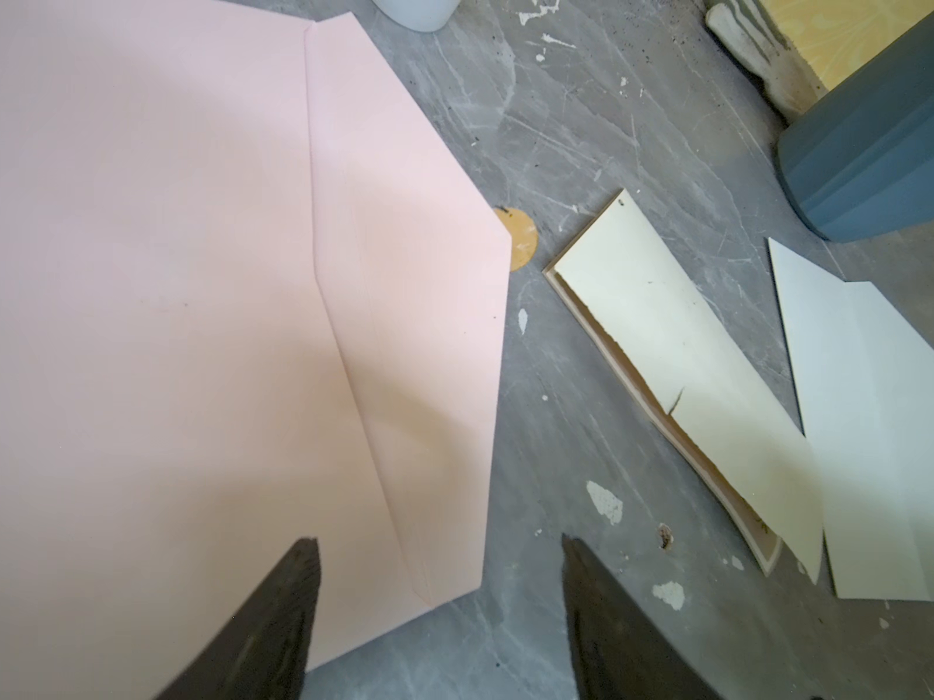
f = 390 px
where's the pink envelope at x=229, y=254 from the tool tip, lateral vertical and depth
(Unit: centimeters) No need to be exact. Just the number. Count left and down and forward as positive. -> [7, -5, 7]
